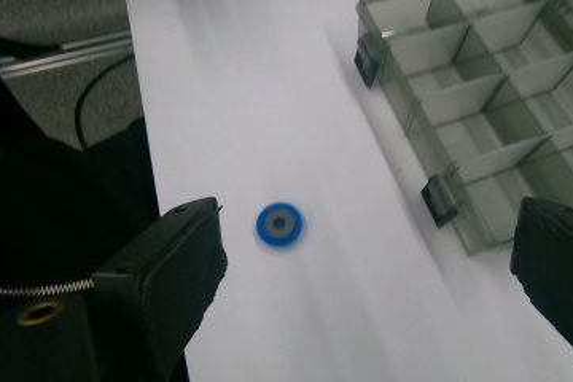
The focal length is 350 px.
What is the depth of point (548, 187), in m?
0.218
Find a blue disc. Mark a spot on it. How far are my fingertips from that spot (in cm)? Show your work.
Where the fingertips would meet: pixel (362, 211), depth ≈ 11.2 cm
Blue disc: pixel (280, 220), depth ≈ 21.9 cm
Forward = object depth − fingertip depth = 21.9 − 11.2 = 10.7 cm
Right of the fingertips ≈ -4.3 cm
Down from the fingertips ≈ 1.2 cm
Total distance = √(forward² + right² + down²) = √(10.7² + (-4.3)² + 1.2²) = 11.6 cm
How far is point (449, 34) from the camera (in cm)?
24.0
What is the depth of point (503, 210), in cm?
23.0
